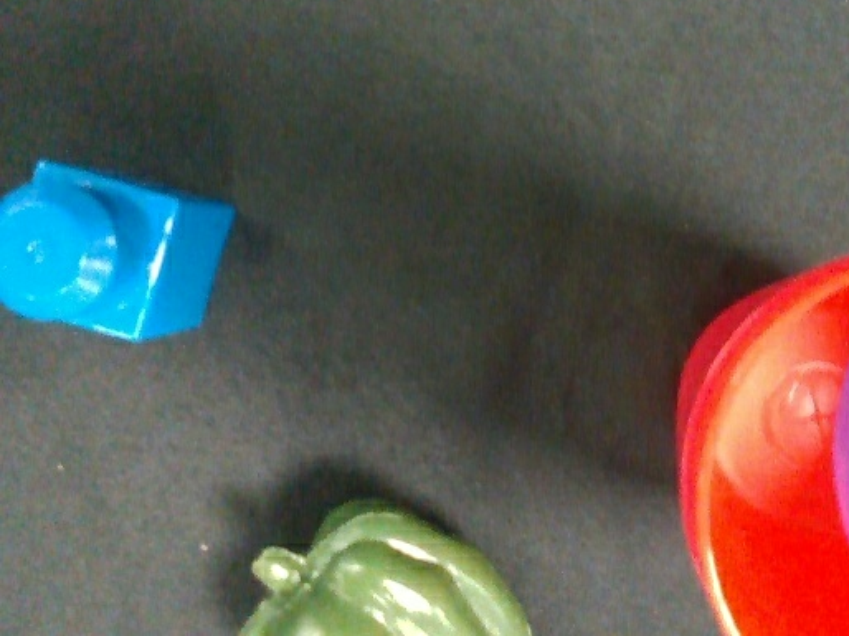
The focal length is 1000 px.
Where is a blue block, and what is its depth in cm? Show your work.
Position in the image: (109, 253)
Edges: (88, 329), (124, 181)
Size in the image = √((124 - 88)² + (329 - 181)²) = 152 px
True size ≈ 3.1 cm
Distance = focal length · true size / size in the image = 1000 · 3.1 / 152 = 20.4 cm
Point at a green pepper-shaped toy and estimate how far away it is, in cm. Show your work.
Position in the image: (388, 588)
Edges: (251, 568), (493, 568)
Size in the image = 493 - 251 = 242 px
True size ≈ 5.1 cm
Distance = focal length · true size / size in the image = 1000 · 5.1 / 242 = 21.1 cm
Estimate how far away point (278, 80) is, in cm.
24.6
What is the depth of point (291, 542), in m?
0.246
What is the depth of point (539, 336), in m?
0.244
